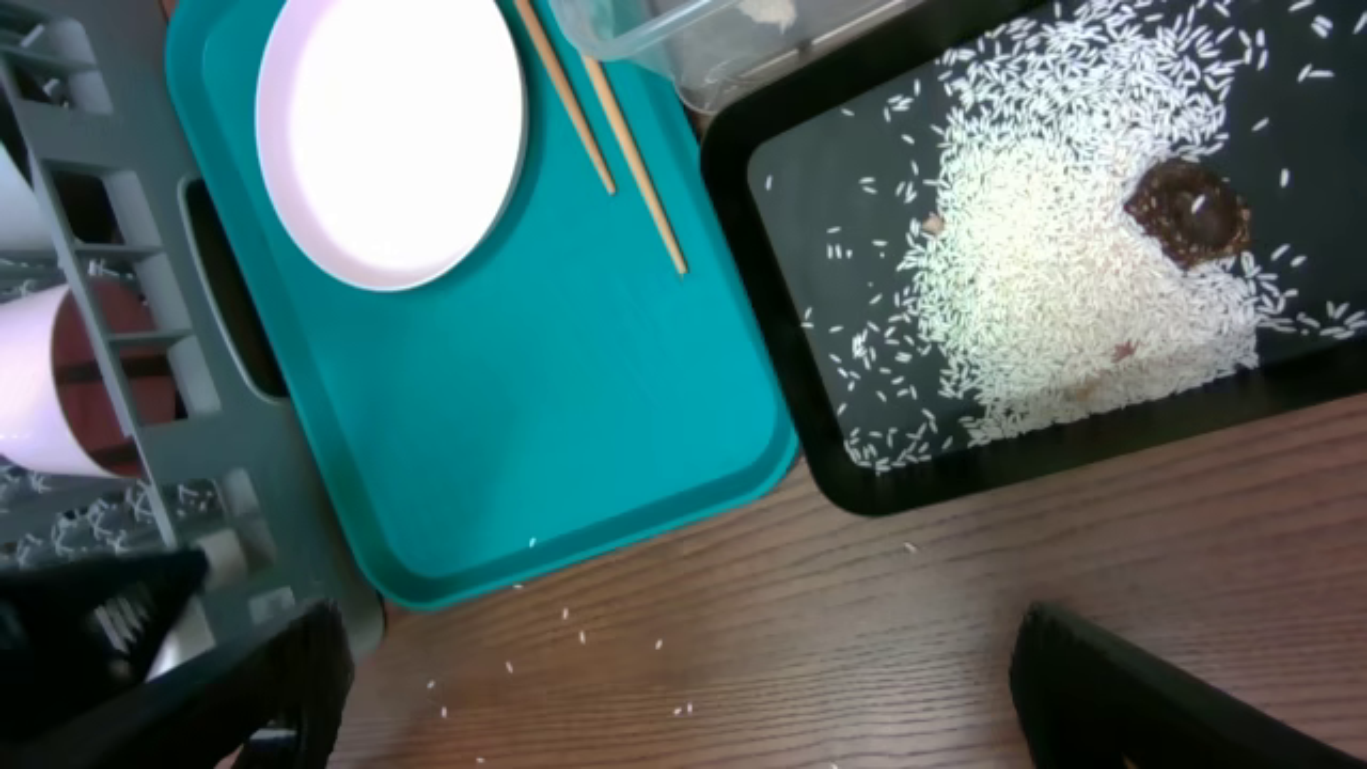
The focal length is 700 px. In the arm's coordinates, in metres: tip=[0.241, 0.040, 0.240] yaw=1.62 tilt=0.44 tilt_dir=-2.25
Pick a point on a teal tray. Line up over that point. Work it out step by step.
Teal tray: pixel (539, 402)
Spot straight below the gripper: (856, 388)
Gap right in the image ≈ -0.173 m
Gap up in the image ≈ -0.019 m
Image right, in the arm's axes = (cos(yaw), sin(yaw)) = (cos(1.62), sin(1.62)) = (-0.049, 0.999)
Image up, in the arm's axes = (-sin(yaw), cos(yaw)) = (-0.999, -0.049)
Move = gap right · image right + gap up · image up = -0.173 · (-0.049, 0.999) + (-0.019) · (-0.999, -0.049) = (0.027, -0.172) m
New position = tip + move = (0.241, 0.040) + (0.027, -0.172) = (0.268, -0.132) m
Length of the move = √(0.027² + (-0.172)²) = 0.174 m
Lined up already (within 0.02 m)? 0.174 ≥ 0.02, so no
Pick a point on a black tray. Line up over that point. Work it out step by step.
Black tray: pixel (1312, 372)
Spot straight below the gripper: (856, 388)
Gap right in the image ≈ 0.167 m
Gap up in the image ≈ 0.016 m
Image right, in the arm's axes = (cos(yaw), sin(yaw)) = (cos(1.62), sin(1.62)) = (-0.049, 0.999)
Image up, in the arm's axes = (-sin(yaw), cos(yaw)) = (-0.999, -0.049)
Move = gap right · image right + gap up · image up = 0.167 · (-0.049, 0.999) + 0.016 · (-0.999, -0.049) = (-0.024, 0.166) m
New position = tip + move = (0.241, 0.040) + (-0.024, 0.166) = (0.217, 0.206) m
Length of the move = √((-0.024)² + 0.166²) = 0.168 m
Lined up already (within 0.02 m)? 0.168 ≥ 0.02, so no
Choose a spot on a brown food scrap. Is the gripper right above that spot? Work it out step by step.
Brown food scrap: pixel (1188, 210)
Spot straight below the gripper: (856, 388)
Gap right in the image ≈ 0.121 m
Gap up in the image ≈ 0.076 m
Image right, in the arm's axes = (cos(yaw), sin(yaw)) = (cos(1.62), sin(1.62)) = (-0.049, 0.999)
Image up, in the arm's axes = (-sin(yaw), cos(yaw)) = (-0.999, -0.049)
Move = gap right · image right + gap up · image up = 0.121 · (-0.049, 0.999) + 0.076 · (-0.999, -0.049) = (-0.082, 0.117) m
New position = tip + move = (0.241, 0.040) + (-0.082, 0.117) = (0.159, 0.157) m
Length of the move = √((-0.082)² + 0.117²) = 0.143 m
Lined up (within 0.02 m)? 0.143 ≥ 0.02, so no
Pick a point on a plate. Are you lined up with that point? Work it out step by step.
Plate: pixel (391, 95)
Spot straight below the gripper: (856, 388)
Gap right in the image ≈ -0.264 m
Gap up in the image ≈ 0.155 m
Image right, in the arm's axes = (cos(yaw), sin(yaw)) = (cos(1.62), sin(1.62)) = (-0.049, 0.999)
Image up, in the arm's axes = (-sin(yaw), cos(yaw)) = (-0.999, -0.049)
Move = gap right · image right + gap up · image up = -0.264 · (-0.049, 0.999) + 0.155 · (-0.999, -0.049) = (-0.142, -0.271) m
New position = tip + move = (0.241, 0.040) + (-0.142, -0.271) = (0.099, -0.231) m
Length of the move = √((-0.142)² + (-0.271)²) = 0.306 m
Lined up (within 0.02 m)? 0.306 ≥ 0.02, so no
